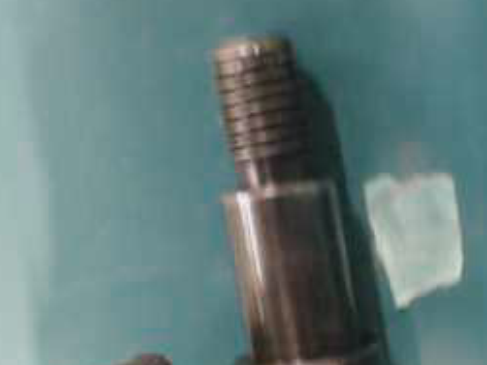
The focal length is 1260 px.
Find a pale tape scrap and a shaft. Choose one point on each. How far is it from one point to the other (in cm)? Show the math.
Pale tape scrap: at (416, 237), depth ≈ 15.3 cm
Shaft: at (295, 299), depth ≈ 14.4 cm
Offset in the image plane ≈ 1.6 cm
Depth offset = 15.3 - 14.4 = 0.9 cm
Straight-line distance = sqrt(offset in the image plane^2 + depth offset^2) = sqrt(1.6^2 + 0.9^2) = 1.8 cm
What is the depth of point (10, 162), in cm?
14.8
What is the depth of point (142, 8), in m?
0.14
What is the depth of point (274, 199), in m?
0.14
